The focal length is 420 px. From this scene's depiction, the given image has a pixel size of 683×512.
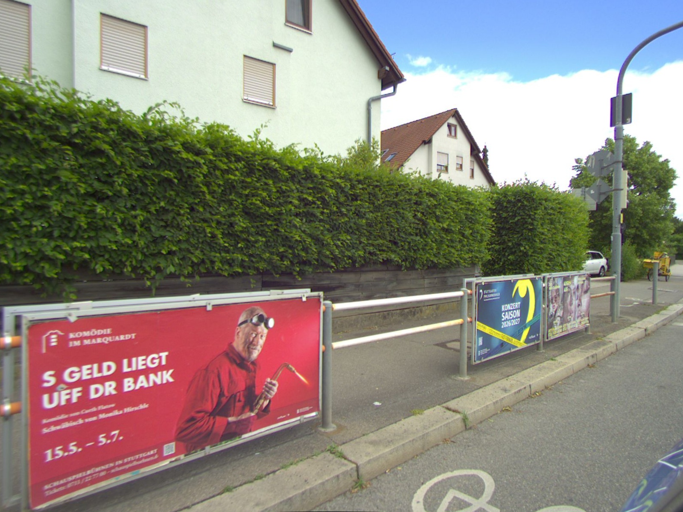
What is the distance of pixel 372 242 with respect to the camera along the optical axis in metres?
6.96

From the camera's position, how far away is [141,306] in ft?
15.7

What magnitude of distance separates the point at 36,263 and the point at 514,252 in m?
10.3

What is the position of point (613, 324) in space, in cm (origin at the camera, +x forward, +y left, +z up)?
(829, -522, -127)

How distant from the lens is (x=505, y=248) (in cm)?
1135

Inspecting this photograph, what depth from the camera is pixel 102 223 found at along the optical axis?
4.16m

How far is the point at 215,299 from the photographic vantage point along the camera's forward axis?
5.44 metres

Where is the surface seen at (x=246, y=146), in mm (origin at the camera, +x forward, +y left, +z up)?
(5134, 1158, 1281)

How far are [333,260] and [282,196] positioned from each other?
1378 mm

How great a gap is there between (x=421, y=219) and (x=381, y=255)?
134cm

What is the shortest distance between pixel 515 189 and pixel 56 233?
1030cm

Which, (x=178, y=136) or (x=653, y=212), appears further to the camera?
(x=653, y=212)

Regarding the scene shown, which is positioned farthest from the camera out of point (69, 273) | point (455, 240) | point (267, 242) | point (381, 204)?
point (455, 240)

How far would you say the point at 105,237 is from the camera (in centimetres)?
418

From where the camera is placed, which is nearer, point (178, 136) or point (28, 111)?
point (28, 111)

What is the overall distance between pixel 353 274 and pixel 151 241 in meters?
3.52

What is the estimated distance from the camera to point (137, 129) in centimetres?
424

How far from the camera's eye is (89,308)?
14.5ft

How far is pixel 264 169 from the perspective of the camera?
5.50 meters

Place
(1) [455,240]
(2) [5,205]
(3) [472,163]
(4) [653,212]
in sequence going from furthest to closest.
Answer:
(3) [472,163]
(4) [653,212]
(1) [455,240]
(2) [5,205]

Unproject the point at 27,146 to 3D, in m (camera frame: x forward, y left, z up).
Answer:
(3.75, 2.84, 0.95)

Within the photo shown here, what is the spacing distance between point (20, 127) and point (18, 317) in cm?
172
